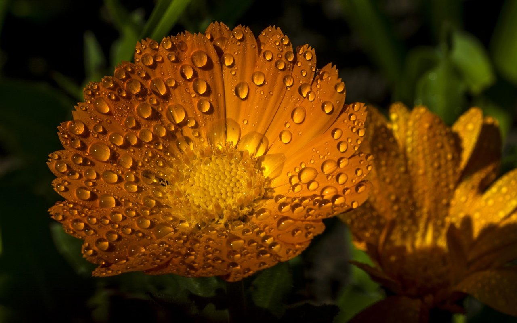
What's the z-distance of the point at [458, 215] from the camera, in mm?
167 mm
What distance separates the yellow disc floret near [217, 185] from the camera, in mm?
149 mm
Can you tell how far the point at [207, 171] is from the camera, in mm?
150 mm
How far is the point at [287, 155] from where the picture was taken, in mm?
142 mm
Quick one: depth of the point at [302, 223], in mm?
123 mm
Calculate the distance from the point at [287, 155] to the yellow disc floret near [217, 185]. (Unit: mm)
15 mm
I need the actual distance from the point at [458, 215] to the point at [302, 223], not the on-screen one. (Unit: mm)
56 mm
